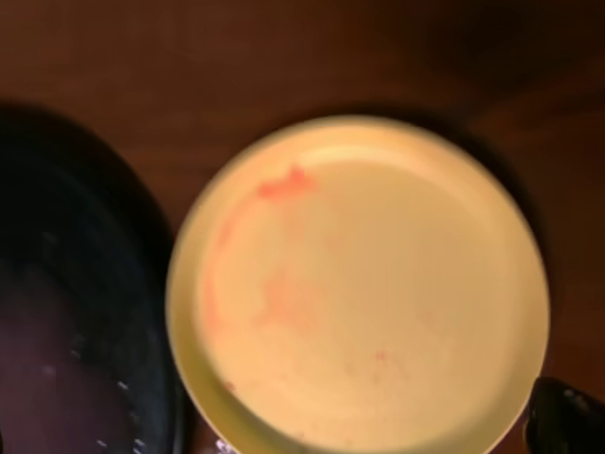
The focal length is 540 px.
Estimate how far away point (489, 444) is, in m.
0.242
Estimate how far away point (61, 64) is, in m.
0.354
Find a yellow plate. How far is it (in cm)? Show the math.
Location: (359, 285)
Edges: (168, 307), (548, 307)
Size in pixels = 548 - 168 = 380 px
Actual size ≈ 18.7 cm
Distance from the camera = focal length · actual size / size in pixels = 540 · 18.7 / 380 = 26.6 cm
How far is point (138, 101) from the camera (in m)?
0.334
